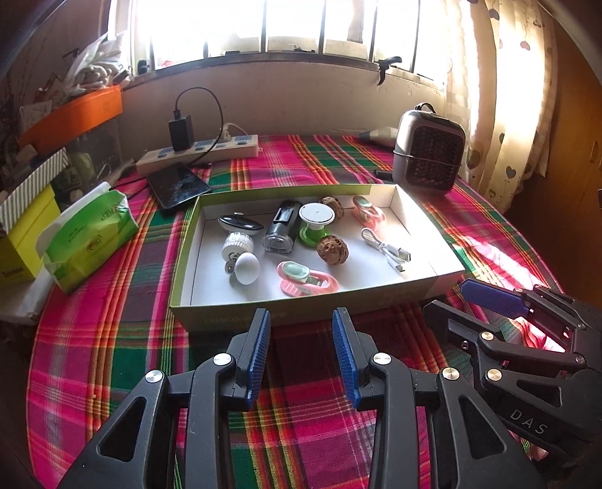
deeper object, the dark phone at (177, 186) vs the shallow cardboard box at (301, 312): The dark phone
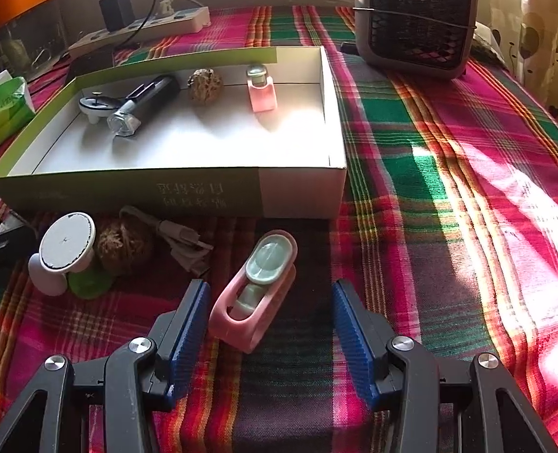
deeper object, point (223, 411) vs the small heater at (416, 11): The small heater at (416, 11)
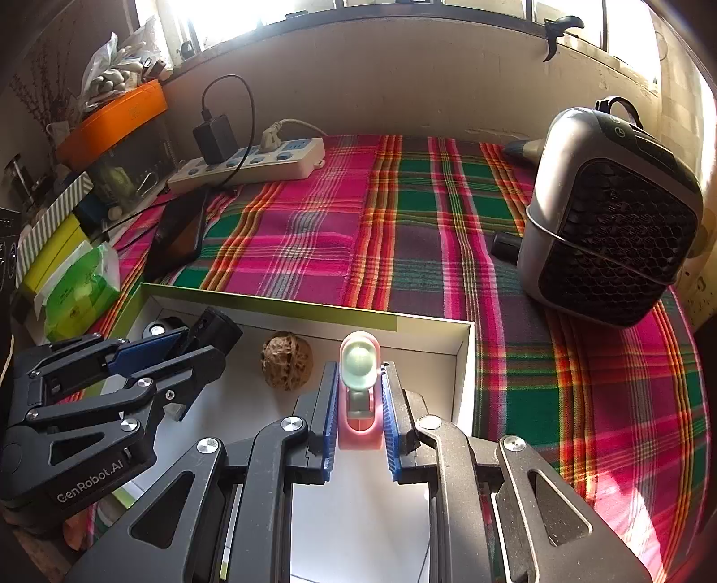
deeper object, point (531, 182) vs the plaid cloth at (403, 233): Point (531, 182)
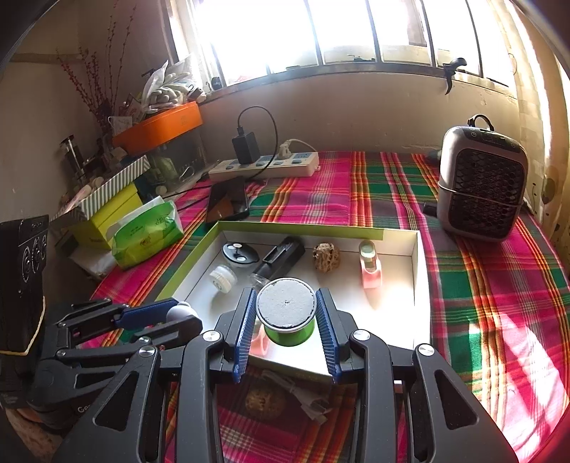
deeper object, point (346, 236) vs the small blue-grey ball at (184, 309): Point (346, 236)
